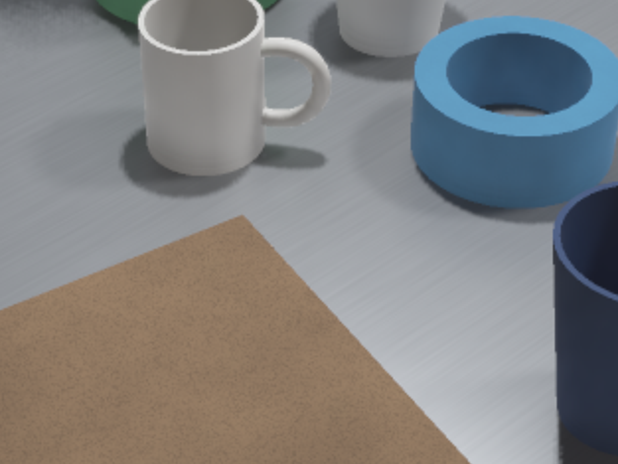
In the real scene, the spot at pixel column 328, row 391 and the spot at pixel column 597, row 251 are separated by 15 centimetres, point to point.
From the viewpoint of this photo, the spot at pixel column 105, row 289 is 70 centimetres away.
The spot at pixel column 597, row 251 has a depth from the camera of 74 centimetres.
Going straight from the spot at pixel column 218, row 336 to the spot at pixel column 103, row 283 covers 6 centimetres.
From the viewpoint of this photo, the spot at pixel column 103, row 283 is 70 centimetres away.
